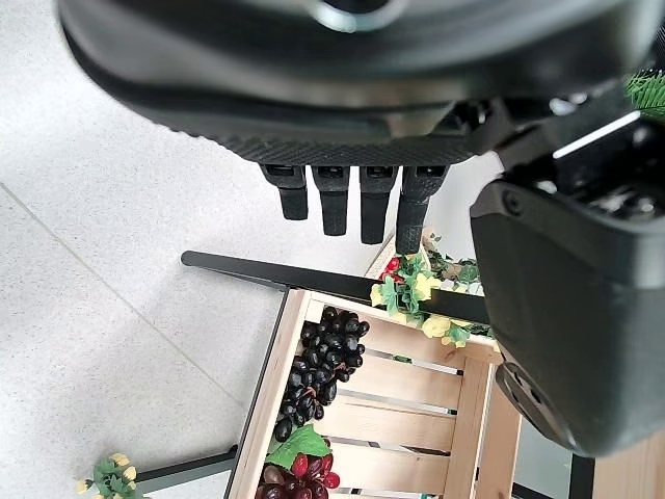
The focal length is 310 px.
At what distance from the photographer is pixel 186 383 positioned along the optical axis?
2.190ft

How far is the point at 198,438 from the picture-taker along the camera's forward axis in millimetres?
701

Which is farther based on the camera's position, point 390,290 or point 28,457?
point 28,457

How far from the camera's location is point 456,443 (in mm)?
522

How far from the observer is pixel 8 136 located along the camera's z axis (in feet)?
1.404

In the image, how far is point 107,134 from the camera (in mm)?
518

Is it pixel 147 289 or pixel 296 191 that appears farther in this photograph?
pixel 147 289

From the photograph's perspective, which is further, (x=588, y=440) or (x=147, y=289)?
(x=147, y=289)

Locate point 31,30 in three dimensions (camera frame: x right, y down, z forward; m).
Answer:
(-0.448, -0.322, 0.432)

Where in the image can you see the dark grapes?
(317, 373)

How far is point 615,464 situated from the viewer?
0.778 feet

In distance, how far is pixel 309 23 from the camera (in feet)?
0.141

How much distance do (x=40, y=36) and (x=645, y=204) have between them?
0.697 metres

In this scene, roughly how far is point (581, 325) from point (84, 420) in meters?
0.723

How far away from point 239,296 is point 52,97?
0.472 meters

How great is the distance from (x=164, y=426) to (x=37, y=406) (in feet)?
0.729

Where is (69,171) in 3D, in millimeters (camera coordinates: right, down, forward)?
(-430, -136, 484)

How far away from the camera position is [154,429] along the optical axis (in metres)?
0.622
